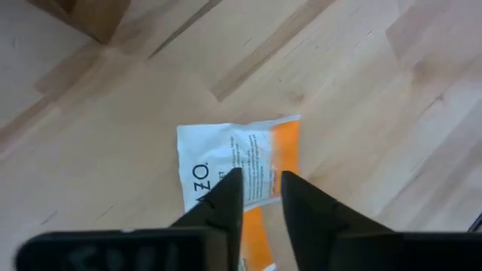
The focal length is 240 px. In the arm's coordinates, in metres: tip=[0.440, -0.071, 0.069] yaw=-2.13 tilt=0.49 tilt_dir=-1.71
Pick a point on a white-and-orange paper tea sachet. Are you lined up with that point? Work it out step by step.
White-and-orange paper tea sachet: pixel (241, 161)
Going straight down, the gripper lands at: (223, 156)
Offset right in the image ≈ 0.012 m
Offset up in the image ≈ -0.004 m
Image right, in the arm's axes = (cos(yaw), sin(yaw)) = (cos(-2.13), sin(-2.13)) = (-0.531, -0.848)
Image up, in the arm's axes = (-sin(yaw), cos(yaw)) = (0.848, -0.531)
Move = offset right × image right + offset up × image up = 0.012 × (-0.531, -0.848) + (-0.004) × (0.848, -0.531) = (-0.010, -0.008) m
Target = tip + move = (0.440, -0.071) + (-0.010, -0.008) = (0.430, -0.079) m
Distance to move = √((-0.010)² + (-0.008)²) = 0.013 m
Lined up (within 0.02 m)? 0.013 < 0.02, so yes
